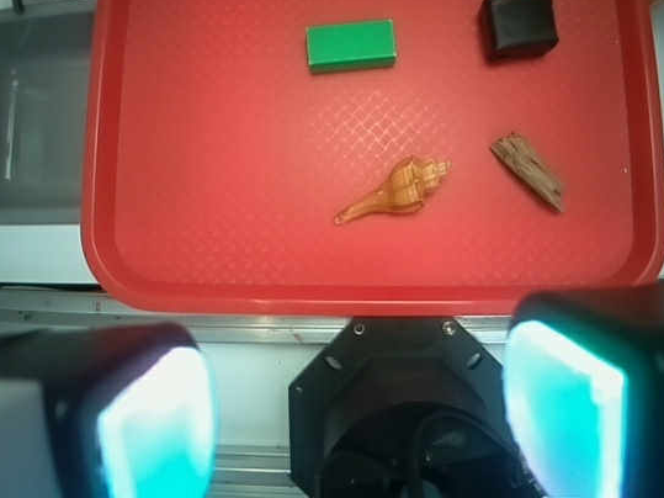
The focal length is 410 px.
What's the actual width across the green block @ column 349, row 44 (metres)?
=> 0.032 m.
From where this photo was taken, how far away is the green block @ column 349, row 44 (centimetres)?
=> 28.2 cm.
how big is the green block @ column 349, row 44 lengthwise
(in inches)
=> 2.4 in.
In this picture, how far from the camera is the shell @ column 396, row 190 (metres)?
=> 0.268 m.
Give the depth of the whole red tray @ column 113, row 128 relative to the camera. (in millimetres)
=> 286 mm.
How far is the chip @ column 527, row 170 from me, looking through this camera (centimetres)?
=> 27.6 cm.
